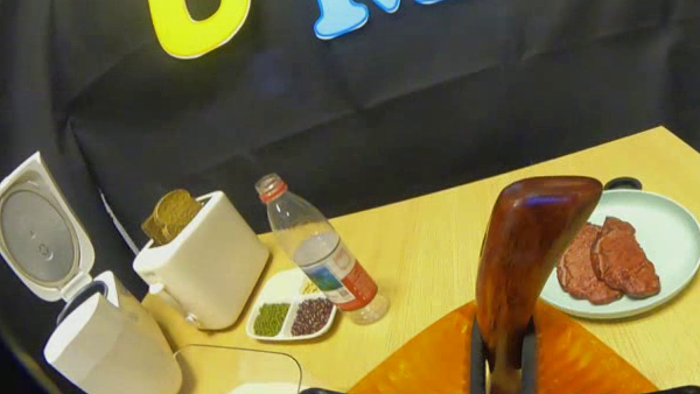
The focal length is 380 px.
What's the range from the camera to the surface at 524,272 in cm? A rough figure will do. Format: JSON Answer: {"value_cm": 9}
Work out how far the surface at 655,9 is from the camera's viewpoint. Use cm. A rough figure will do. Format: JSON Answer: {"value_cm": 42}
depth of the surface at 203,234
Use cm. A rough figure will do. Format: JSON Answer: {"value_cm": 57}
The surface at 495,351 — depth in cm? A rough figure will do. Format: JSON Answer: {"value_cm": 11}
The surface at 524,272 is how far from the surface at 400,26 in cm? A rough figure will do. Format: JSON Answer: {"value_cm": 64}
